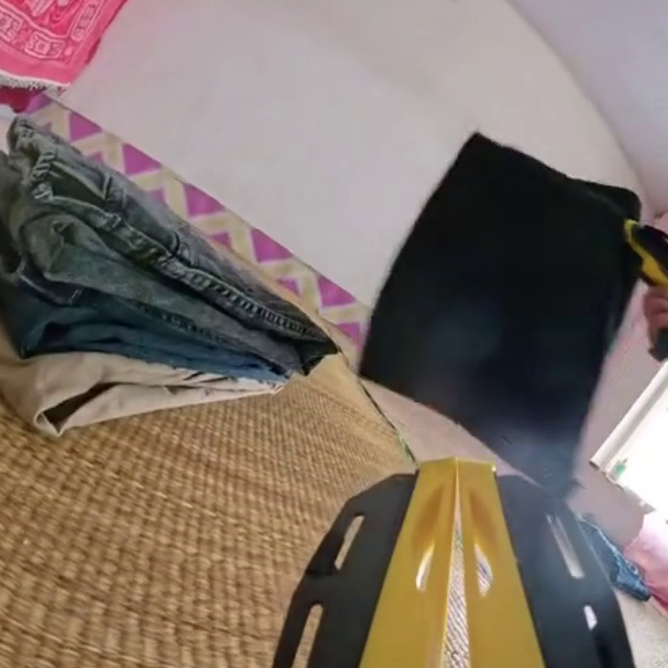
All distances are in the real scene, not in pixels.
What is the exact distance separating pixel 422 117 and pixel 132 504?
268.0 centimetres

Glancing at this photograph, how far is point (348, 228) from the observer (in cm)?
247.2

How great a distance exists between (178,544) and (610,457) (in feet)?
9.05

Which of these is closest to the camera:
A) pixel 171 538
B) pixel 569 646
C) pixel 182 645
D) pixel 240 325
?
pixel 569 646

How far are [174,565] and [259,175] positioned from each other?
2408 millimetres

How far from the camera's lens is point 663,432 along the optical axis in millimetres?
1944

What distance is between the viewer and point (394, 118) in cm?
233.9

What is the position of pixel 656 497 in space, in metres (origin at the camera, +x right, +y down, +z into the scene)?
(2.058, 0.955, 1.694)

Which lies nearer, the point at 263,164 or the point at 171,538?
the point at 171,538

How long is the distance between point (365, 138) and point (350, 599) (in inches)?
103.22

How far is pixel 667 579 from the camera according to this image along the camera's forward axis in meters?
1.00

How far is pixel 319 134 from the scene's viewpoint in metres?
2.31

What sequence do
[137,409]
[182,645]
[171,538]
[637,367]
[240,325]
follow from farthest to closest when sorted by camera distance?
1. [637,367]
2. [240,325]
3. [137,409]
4. [171,538]
5. [182,645]

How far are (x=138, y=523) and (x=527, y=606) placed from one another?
26.2 centimetres

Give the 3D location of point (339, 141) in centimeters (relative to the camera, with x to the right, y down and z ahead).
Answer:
(-3.6, -118.9, 234.0)

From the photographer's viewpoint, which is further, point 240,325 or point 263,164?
point 263,164

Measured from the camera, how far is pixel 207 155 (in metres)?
2.25

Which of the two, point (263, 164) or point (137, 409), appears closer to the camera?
point (137, 409)

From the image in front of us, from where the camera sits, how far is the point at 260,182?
7.670ft

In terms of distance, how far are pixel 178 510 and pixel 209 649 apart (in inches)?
4.63

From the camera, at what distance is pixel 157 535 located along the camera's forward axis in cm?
23.3

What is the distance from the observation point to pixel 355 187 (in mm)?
2420

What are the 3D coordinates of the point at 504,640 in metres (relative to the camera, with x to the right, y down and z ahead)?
(0.028, 0.055, 0.049)
